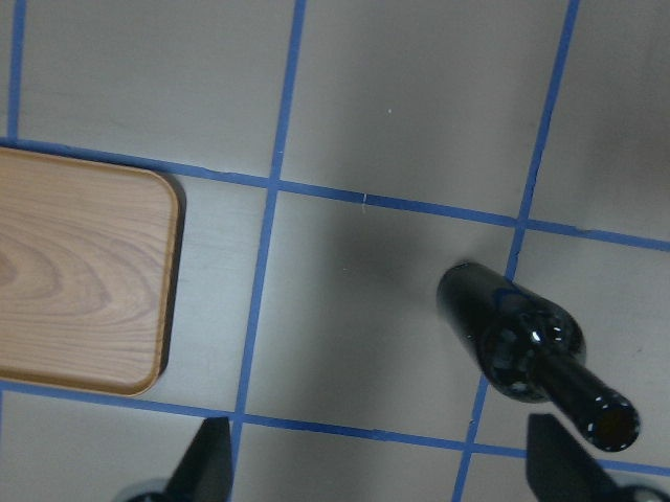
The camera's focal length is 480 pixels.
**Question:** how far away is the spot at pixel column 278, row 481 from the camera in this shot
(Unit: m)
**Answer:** Roughly 0.507m.

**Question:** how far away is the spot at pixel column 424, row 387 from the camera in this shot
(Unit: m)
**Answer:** Roughly 0.494m.

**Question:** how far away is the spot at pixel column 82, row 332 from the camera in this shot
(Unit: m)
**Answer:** Roughly 0.471m.

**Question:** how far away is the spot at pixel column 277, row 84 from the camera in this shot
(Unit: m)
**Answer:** Roughly 0.440m.

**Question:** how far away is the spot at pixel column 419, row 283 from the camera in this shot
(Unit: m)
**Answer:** Roughly 0.476m.

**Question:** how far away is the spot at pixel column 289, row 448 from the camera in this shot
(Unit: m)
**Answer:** Roughly 0.501m.

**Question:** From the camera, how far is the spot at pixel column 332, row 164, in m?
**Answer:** Roughly 0.454m.

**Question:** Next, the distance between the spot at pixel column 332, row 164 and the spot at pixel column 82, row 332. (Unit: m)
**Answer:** Roughly 0.292m.

